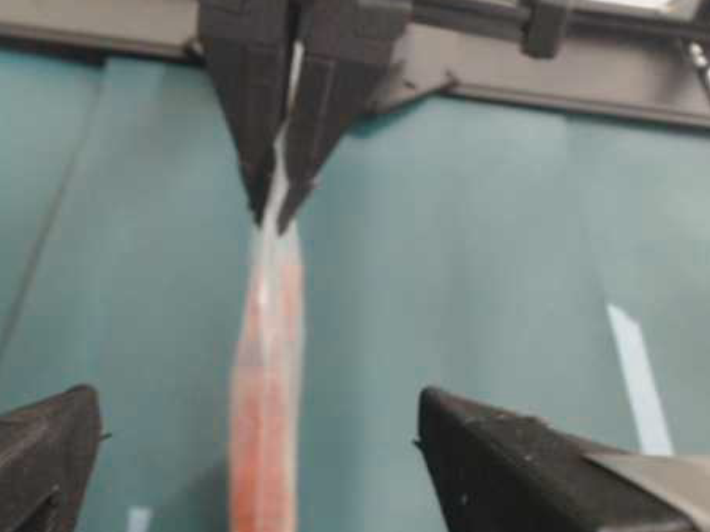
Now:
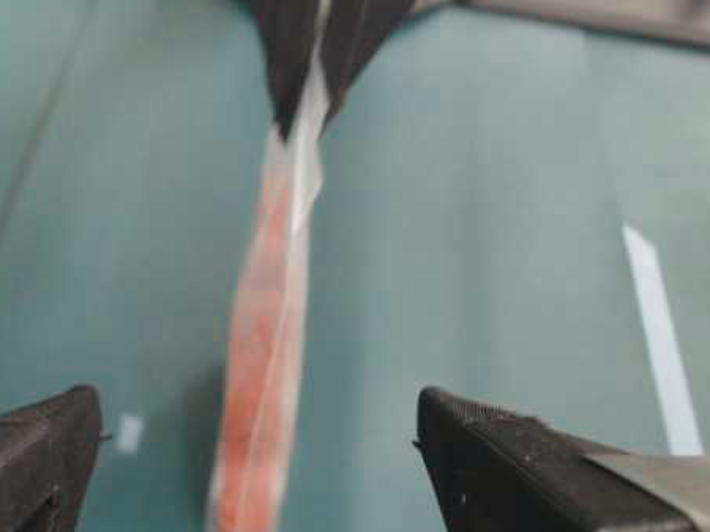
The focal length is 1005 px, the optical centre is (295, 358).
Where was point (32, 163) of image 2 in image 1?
[39, 262]
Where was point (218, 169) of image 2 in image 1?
[217, 262]
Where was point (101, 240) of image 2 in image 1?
[107, 335]
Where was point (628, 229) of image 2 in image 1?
[612, 306]
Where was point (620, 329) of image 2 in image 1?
[608, 405]
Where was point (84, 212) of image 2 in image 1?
[89, 308]
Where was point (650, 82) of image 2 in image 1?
[630, 164]
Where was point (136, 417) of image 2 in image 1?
[143, 507]
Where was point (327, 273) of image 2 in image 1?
[324, 360]
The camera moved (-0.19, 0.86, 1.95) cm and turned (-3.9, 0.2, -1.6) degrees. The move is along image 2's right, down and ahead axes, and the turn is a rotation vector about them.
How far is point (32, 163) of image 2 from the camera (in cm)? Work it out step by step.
Same point in image 1: (39, 262)
Lens distortion: small
With the camera's turn undone = (39, 262) rotated by (3.9, -0.2, 1.6) degrees = (37, 185)
Disparity in y = 185 - 163 = 22 px
Pixels from centre = 185 - 358 = -173 px
Depth = (focal length * move down - pixels from centre * move ahead) / disparity = (1005 * 0.86 - (-173) * 1.95) / 22 = (864.3 - (-337.35)) / 22 = 1201.65 / 22 = 54.6 cm
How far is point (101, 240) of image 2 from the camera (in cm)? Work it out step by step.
Same point in image 1: (107, 335)
Lens distortion: small
With the camera's turn undone = (107, 335) rotated by (3.9, -0.2, 1.6) degrees = (104, 261)
Disparity in y = 261 - 240 = 21 px
Pixels from centre = 261 - 358 = -97 px
Depth = (focal length * move down - pixels from centre * move ahead) / disparity = (1005 * 0.86 - (-97) * 1.95) / 21 = (864.3 - (-189.15)) / 21 = 1053.45 / 21 = 50.2 cm
